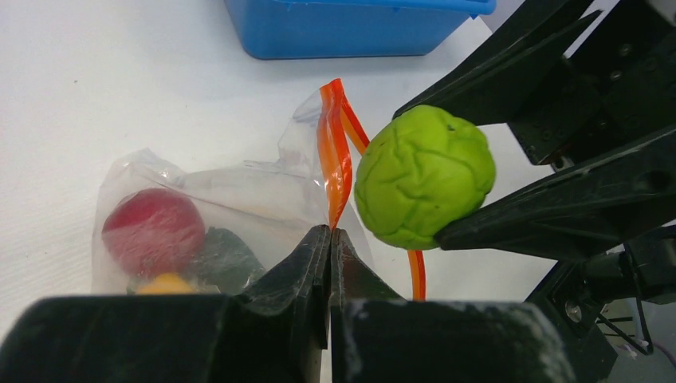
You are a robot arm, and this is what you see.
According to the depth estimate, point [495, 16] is 750 mm from the camera.
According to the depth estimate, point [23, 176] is 301 mm from the camera.
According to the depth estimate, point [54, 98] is 338 mm from the camera.
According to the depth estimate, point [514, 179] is 554 mm from the camera.
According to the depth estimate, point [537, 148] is 199 mm from the camera.
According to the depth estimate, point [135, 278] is 274 mm from the camera.
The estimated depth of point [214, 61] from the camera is 427 mm.
